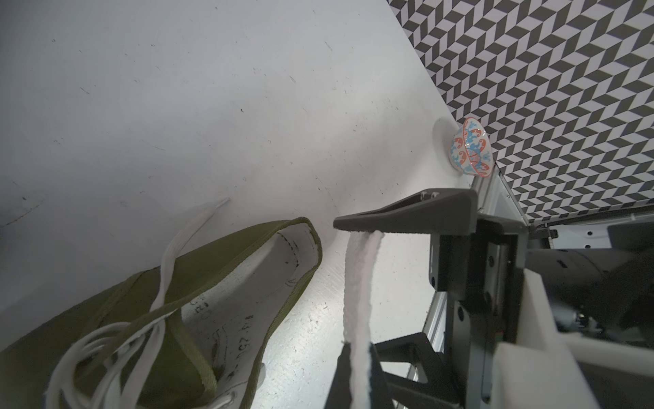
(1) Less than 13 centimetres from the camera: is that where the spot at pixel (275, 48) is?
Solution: Nope
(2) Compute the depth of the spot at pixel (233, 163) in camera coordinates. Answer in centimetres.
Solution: 24.8 centimetres
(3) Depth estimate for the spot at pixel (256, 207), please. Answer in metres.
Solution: 0.253 metres
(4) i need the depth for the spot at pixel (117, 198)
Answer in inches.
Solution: 7.5 inches
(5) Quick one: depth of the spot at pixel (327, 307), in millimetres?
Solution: 286 millimetres
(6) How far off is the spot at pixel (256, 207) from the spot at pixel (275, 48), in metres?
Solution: 0.202 metres
